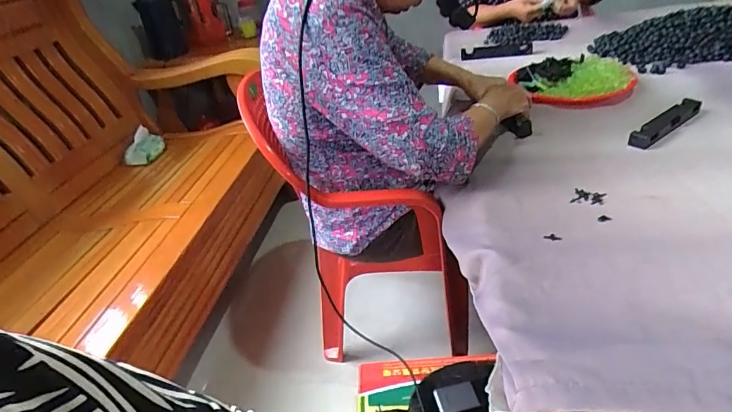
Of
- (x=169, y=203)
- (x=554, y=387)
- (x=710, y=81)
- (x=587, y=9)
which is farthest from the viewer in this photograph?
(x=587, y=9)

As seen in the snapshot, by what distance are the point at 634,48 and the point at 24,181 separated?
1.747 m

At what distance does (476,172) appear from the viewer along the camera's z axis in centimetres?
76.1

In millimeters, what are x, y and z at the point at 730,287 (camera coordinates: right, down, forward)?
(405, 90, 490)

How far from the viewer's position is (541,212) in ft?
2.080

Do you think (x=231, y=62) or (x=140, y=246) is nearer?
(x=140, y=246)

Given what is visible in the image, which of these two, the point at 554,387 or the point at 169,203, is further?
the point at 169,203

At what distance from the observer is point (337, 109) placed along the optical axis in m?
0.690

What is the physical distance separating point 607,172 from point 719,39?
676 millimetres

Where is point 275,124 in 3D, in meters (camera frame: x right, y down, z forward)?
(-0.162, -0.146, 0.786)

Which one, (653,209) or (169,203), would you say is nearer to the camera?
(653,209)

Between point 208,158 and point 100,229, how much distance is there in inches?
19.39

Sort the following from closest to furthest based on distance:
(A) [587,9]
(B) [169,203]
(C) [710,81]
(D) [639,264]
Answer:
(D) [639,264]
(C) [710,81]
(B) [169,203]
(A) [587,9]

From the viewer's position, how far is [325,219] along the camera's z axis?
34.11 inches

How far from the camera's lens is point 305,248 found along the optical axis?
1645 millimetres

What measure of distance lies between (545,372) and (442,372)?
1.760 ft

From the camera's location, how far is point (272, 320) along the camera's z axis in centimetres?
175.0

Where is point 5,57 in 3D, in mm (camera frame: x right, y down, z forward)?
(-1101, -453, 1344)

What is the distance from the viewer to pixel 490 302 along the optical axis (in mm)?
547

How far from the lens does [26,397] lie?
19.9 centimetres

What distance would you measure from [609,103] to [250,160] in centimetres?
109.5

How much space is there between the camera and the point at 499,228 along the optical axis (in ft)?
2.035

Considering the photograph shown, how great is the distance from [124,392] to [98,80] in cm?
176.2
